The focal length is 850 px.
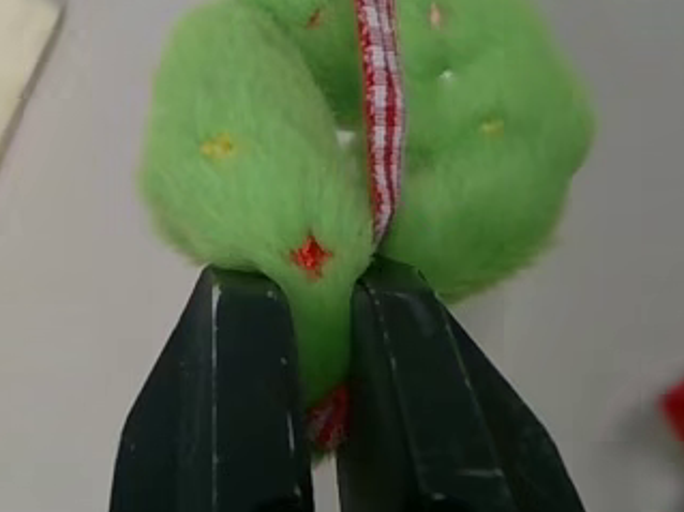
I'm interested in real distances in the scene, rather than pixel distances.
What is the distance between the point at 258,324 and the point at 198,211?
1.9 cm

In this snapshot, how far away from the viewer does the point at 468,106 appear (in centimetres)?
10.1

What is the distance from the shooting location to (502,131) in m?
0.10

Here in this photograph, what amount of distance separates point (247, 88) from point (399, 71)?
0.71 inches

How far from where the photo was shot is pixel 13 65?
0.847ft

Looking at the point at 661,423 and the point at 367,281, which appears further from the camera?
the point at 661,423

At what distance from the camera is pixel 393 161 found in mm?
95

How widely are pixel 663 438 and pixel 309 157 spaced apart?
2.68 inches

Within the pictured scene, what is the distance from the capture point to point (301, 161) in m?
0.09

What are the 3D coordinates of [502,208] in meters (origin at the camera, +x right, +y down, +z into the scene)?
(0.018, -0.005, 0.099)

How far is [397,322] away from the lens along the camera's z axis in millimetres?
79

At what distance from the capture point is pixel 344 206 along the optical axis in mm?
89

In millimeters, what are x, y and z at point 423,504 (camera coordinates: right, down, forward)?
(6, 18, 64)

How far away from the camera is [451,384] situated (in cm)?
7.4

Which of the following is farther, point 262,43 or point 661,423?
point 661,423

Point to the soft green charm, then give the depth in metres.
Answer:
[367, 148], 0.096 metres

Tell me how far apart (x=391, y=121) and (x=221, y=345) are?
3.5cm
